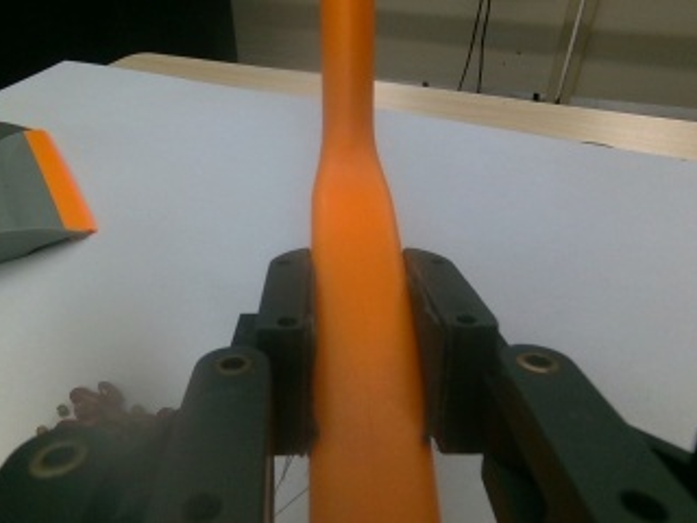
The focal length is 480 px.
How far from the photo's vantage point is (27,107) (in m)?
0.421

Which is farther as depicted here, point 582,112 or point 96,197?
point 582,112

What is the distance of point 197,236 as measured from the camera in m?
0.265

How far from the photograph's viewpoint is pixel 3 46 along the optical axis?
770 mm

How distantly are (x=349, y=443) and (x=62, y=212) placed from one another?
0.271m

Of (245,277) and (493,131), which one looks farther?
(493,131)

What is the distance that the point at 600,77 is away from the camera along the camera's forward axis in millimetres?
1265

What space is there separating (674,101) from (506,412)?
57.70 inches

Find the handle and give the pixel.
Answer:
[360, 219]

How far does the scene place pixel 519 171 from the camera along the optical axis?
30.1 centimetres

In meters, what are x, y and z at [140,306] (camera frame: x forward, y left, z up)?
(0.226, 0.102, -0.022)

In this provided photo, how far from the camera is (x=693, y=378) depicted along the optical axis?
18.9cm

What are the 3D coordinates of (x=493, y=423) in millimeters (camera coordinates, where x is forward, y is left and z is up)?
(74, -22, -25)

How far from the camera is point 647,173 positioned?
29.3 centimetres

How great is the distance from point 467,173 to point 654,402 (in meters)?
0.165

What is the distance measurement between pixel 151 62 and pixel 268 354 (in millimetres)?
591

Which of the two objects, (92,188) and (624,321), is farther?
(92,188)

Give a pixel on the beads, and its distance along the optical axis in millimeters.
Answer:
[99, 399], 186 millimeters

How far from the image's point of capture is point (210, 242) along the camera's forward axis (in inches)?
10.25
